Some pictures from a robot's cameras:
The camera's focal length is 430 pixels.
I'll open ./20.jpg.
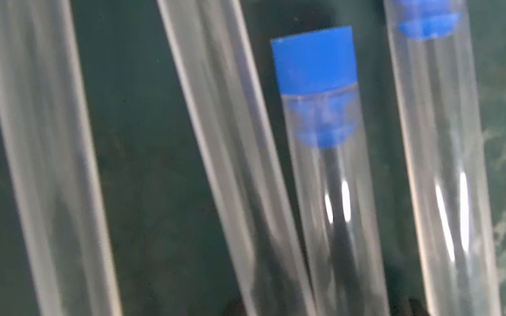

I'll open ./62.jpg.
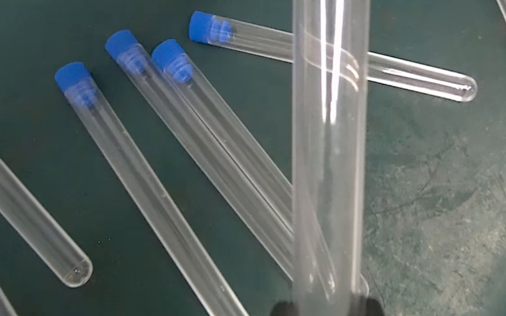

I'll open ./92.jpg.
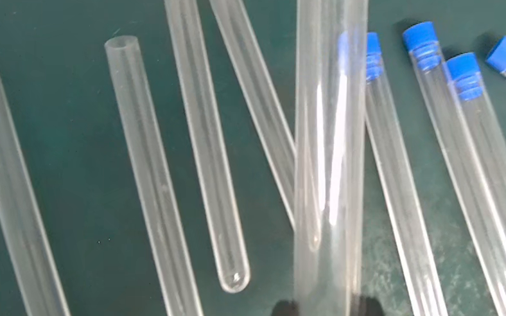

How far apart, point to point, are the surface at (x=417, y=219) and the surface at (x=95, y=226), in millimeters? 148mm
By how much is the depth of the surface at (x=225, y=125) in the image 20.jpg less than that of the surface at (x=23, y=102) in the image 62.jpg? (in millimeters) 156mm
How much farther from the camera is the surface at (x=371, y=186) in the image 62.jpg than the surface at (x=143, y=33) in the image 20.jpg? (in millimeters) 133mm
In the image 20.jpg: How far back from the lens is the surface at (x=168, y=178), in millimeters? 93mm
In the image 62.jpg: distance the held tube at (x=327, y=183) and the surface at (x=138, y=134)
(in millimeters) 165mm
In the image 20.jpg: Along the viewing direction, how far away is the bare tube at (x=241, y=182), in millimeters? 89mm
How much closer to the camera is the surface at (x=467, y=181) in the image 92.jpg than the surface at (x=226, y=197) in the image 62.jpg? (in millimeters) 30mm
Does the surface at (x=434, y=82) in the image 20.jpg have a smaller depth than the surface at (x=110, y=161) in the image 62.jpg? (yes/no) Yes
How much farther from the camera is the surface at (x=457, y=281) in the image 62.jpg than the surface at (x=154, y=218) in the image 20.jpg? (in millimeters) 115mm
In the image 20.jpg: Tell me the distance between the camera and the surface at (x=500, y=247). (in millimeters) 87mm
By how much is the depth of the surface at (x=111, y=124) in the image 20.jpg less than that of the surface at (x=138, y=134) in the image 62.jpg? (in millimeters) 143mm
